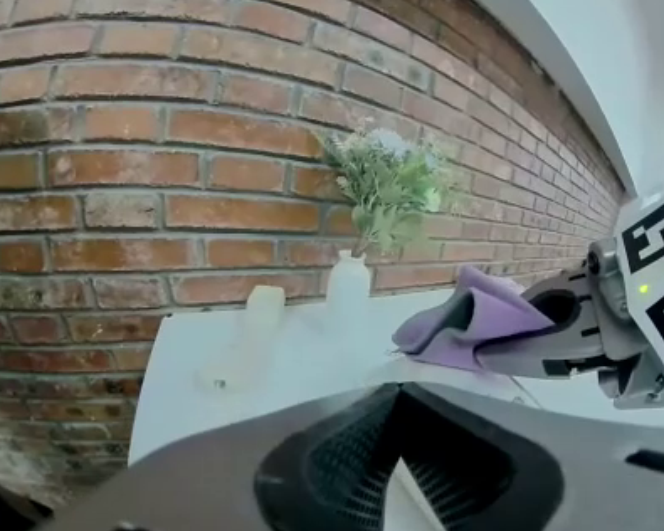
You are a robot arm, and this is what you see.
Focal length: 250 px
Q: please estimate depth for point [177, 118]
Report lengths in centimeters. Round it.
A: Roughly 31 cm from the viewpoint.
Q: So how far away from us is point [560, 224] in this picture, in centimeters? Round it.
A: Approximately 81 cm.
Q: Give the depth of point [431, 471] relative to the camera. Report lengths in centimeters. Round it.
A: That's 8 cm.
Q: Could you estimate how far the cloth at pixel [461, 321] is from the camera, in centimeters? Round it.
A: Its depth is about 18 cm.
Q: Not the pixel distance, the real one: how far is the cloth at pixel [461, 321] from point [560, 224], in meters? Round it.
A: About 1.10 m apart.
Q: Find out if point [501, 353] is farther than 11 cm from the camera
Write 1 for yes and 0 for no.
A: 1
